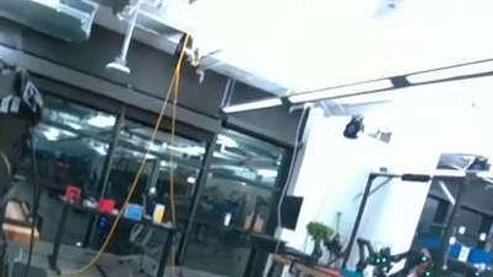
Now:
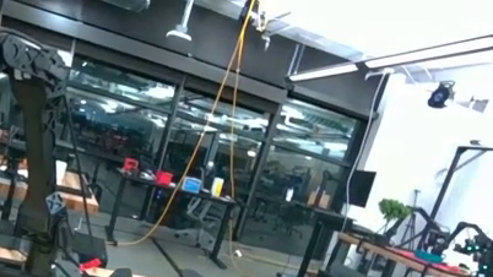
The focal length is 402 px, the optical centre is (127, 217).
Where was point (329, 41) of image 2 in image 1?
[256, 77]
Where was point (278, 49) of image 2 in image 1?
[212, 83]
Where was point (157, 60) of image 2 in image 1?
[98, 90]
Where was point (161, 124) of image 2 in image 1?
[103, 152]
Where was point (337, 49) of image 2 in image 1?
[264, 85]
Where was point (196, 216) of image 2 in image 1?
[139, 242]
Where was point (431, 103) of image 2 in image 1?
[345, 134]
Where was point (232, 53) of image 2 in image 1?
[169, 85]
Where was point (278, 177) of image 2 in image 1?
[217, 202]
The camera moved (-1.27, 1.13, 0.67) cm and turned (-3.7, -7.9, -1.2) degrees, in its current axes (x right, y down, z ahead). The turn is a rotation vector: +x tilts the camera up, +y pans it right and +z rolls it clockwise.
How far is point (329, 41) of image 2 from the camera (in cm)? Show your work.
Same point in image 1: (256, 77)
Lens distortion: small
Without the rotation = (256, 77) rotated by (3.7, 7.9, 1.2) degrees = (328, 42)
Disparity in x = 328 - 329 = -1 px, too small to triangulate
Estimated depth ≈ 427.1 cm
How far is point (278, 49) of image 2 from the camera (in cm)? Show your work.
Same point in image 1: (212, 83)
Lens distortion: small
Without the rotation = (212, 83) rotated by (3.7, 7.9, 1.2) degrees = (278, 50)
Disparity in y = 50 - 49 = 1 px, too small to triangulate
Estimated depth ≈ 456.8 cm
